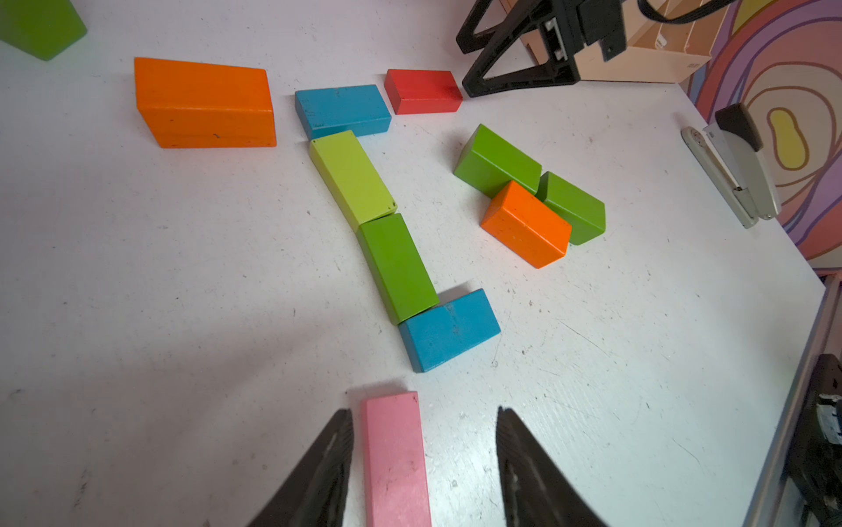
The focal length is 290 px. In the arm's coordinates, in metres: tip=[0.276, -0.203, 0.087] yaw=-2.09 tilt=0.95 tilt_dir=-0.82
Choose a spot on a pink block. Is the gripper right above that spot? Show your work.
Pink block: at (393, 440)
Spot straight below the gripper: (376, 416)
Offset right in the image ≈ 0.009 m
Offset up in the image ≈ -0.010 m
Image right, in the arm's axes = (cos(yaw), sin(yaw)) = (cos(-2.09), sin(-2.09)) = (-0.496, -0.868)
Image up, in the arm's axes = (-sin(yaw), cos(yaw)) = (0.868, -0.496)
Move = offset right * image right + offset up * image up = 0.009 * (-0.496, -0.868) + (-0.010) * (0.868, -0.496) = (-0.013, -0.003) m
Target = tip + move = (0.276, -0.203) + (-0.013, -0.003) = (0.263, -0.206) m
Distance to move = sqrt((-0.013)^2 + (-0.003)^2) = 0.013 m
Lined up (within 0.02 m)? 0.013 < 0.02, so yes
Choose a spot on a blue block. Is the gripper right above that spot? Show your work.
Blue block: at (440, 333)
Spot straight below the gripper: (376, 416)
Offset right in the image ≈ 0.036 m
Offset up in the image ≈ 0.040 m
Image right, in the arm's axes = (cos(yaw), sin(yaw)) = (cos(-2.09), sin(-2.09)) = (-0.496, -0.868)
Image up, in the arm's axes = (-sin(yaw), cos(yaw)) = (0.868, -0.496)
Move = offset right * image right + offset up * image up = 0.036 * (-0.496, -0.868) + 0.040 * (0.868, -0.496) = (0.017, -0.051) m
Target = tip + move = (0.276, -0.203) + (0.017, -0.051) = (0.293, -0.254) m
Distance to move = sqrt(0.017^2 + (-0.051)^2) = 0.054 m
Lined up (within 0.02 m)? 0.054 >= 0.02, so no
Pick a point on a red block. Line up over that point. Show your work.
Red block: at (422, 92)
Spot straight below the gripper: (376, 416)
Offset right in the image ≈ 0.022 m
Offset up in the image ≈ 0.215 m
Image right, in the arm's axes = (cos(yaw), sin(yaw)) = (cos(-2.09), sin(-2.09)) = (-0.496, -0.868)
Image up, in the arm's axes = (-sin(yaw), cos(yaw)) = (0.868, -0.496)
Move = offset right * image right + offset up * image up = 0.022 * (-0.496, -0.868) + 0.215 * (0.868, -0.496) = (0.176, -0.126) m
Target = tip + move = (0.276, -0.203) + (0.176, -0.126) = (0.452, -0.329) m
Distance to move = sqrt(0.176^2 + (-0.126)^2) = 0.216 m
Lined up before moving (within 0.02 m)? 0.216 >= 0.02, so no
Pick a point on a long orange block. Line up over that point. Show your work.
Long orange block: at (203, 105)
Spot straight below the gripper: (376, 416)
Offset right in the image ≈ -0.103 m
Offset up in the image ≈ 0.137 m
Image right, in the arm's axes = (cos(yaw), sin(yaw)) = (cos(-2.09), sin(-2.09)) = (-0.496, -0.868)
Image up, in the arm's axes = (-sin(yaw), cos(yaw)) = (0.868, -0.496)
Move = offset right * image right + offset up * image up = -0.103 * (-0.496, -0.868) + 0.137 * (0.868, -0.496) = (0.170, 0.021) m
Target = tip + move = (0.276, -0.203) + (0.170, 0.021) = (0.446, -0.182) m
Distance to move = sqrt(0.170^2 + 0.021^2) = 0.171 m
Lined up before moving (within 0.02 m)? 0.171 >= 0.02, so no
